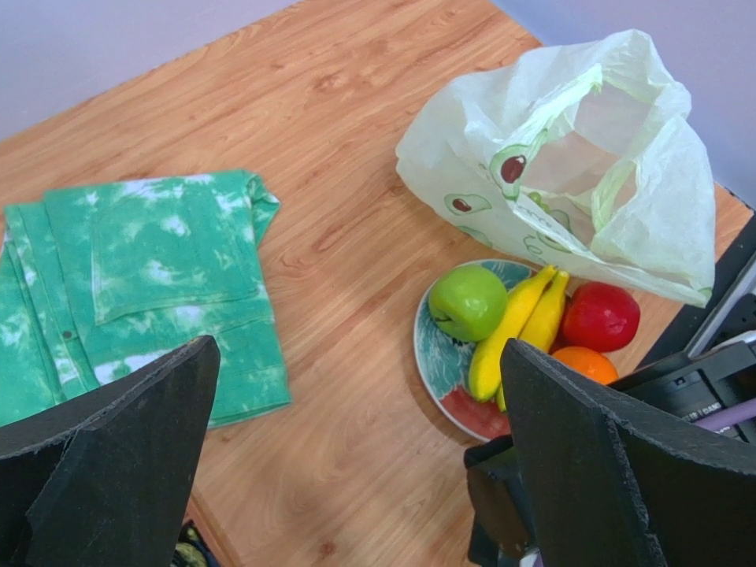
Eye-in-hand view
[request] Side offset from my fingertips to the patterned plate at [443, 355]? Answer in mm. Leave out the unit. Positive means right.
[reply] 88
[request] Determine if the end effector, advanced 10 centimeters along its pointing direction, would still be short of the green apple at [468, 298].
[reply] Yes.
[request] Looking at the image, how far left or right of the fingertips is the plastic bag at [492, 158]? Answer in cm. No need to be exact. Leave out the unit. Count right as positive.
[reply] 9
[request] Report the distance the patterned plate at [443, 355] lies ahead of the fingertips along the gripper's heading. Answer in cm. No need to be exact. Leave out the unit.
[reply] 22
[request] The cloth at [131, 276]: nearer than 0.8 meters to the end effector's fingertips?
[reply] Yes.
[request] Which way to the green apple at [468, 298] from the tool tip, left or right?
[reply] right
